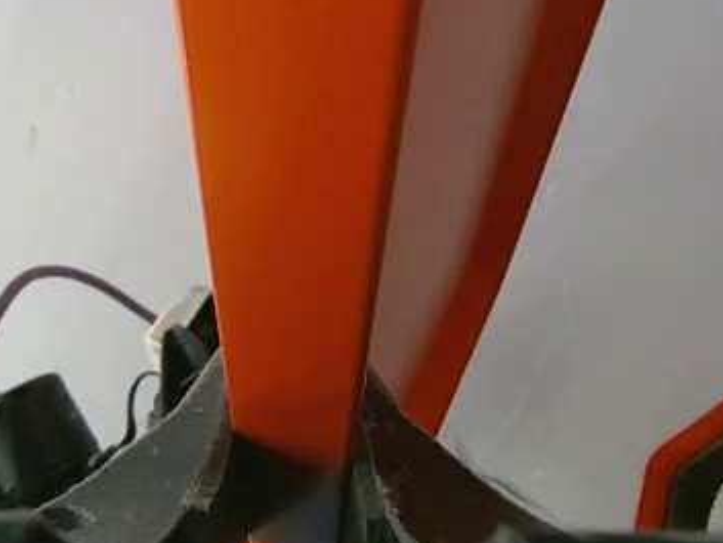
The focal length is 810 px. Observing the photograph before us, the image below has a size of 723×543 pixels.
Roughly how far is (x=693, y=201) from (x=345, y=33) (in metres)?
0.525

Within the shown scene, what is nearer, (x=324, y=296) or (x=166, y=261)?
(x=324, y=296)

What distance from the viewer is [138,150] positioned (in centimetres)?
59.0

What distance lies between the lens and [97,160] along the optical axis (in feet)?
1.957

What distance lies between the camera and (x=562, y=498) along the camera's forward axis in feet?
1.960

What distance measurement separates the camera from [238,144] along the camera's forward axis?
7.3 cm

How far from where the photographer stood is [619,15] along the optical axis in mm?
520

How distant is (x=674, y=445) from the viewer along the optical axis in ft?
1.467

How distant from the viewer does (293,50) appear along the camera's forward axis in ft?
0.210

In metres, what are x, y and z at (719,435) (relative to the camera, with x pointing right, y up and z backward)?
(0.186, -0.085, -0.427)

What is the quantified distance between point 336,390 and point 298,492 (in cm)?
2.9

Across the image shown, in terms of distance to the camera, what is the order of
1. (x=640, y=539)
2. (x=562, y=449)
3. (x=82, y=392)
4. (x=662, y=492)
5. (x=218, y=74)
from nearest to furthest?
(x=640, y=539) → (x=218, y=74) → (x=662, y=492) → (x=562, y=449) → (x=82, y=392)

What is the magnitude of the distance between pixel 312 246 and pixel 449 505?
0.029 metres

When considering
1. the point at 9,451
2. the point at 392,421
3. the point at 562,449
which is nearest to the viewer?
the point at 392,421

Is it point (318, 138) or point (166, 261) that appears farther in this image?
point (166, 261)

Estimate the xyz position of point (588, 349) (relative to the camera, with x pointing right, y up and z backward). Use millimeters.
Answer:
(158, -54, -571)

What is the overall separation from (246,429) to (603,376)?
19.98 inches

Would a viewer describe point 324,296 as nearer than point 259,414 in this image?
Yes

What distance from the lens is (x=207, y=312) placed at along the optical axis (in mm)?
459

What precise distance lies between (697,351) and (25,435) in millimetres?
430

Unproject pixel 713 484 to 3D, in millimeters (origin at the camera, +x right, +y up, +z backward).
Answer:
(182, -111, -427)

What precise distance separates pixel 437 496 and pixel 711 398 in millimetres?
538

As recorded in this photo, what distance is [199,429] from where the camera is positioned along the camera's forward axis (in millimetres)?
100
